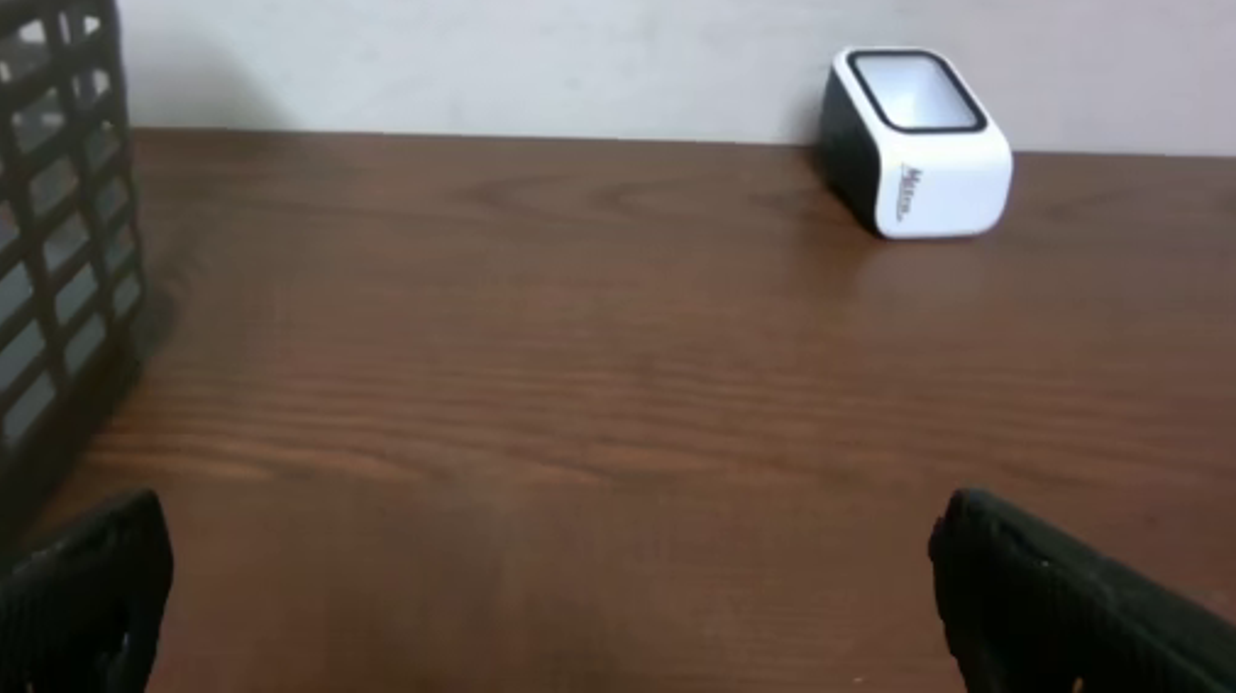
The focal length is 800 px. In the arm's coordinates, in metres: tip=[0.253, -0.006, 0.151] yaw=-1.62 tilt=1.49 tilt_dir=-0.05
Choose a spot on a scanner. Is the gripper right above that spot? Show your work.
Scanner: pixel (914, 142)
Going straight down, the gripper lands: below the image
Gap right in the image ~ 0.222 m
Gap up in the image ~ 0.370 m
Image right, in the arm's axes = (cos(yaw), sin(yaw)) = (cos(-1.62), sin(-1.62)) = (-0.049, -0.999)
Image up, in the arm's axes = (-sin(yaw), cos(yaw)) = (0.999, -0.049)
Move = gap right * image right + gap up * image up = 0.222 * (-0.049, -0.999) + 0.370 * (0.999, -0.049) = (0.359, -0.240) m
Target = tip + move = (0.253, -0.006) + (0.359, -0.240) = (0.612, -0.246) m
Length of the move = sqrt(0.359**2 + (-0.240)**2) = 0.432 m
Lined up (within 0.02 m)? 0.432 >= 0.02, so no
